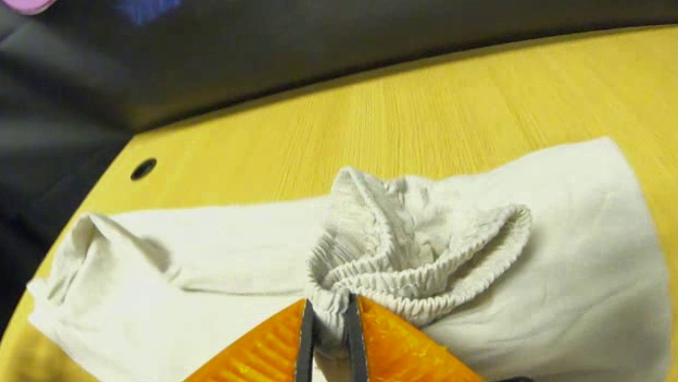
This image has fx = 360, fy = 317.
How much greater is the camera distance to the spot at pixel (522, 37) than to the spot at pixel (124, 253)?
My estimate is 9.2 cm.
How much greater is the camera distance to the spot at pixel (148, 350) than to the spot at pixel (412, 284)?
My estimate is 8.5 cm.
How much greater is the camera distance to the spot at pixel (530, 17) than to the spot at pixel (516, 126)?
My estimate is 5.2 cm.
Distance of the spot at pixel (523, 37) from the lens?
The depth is 40.0 cm.
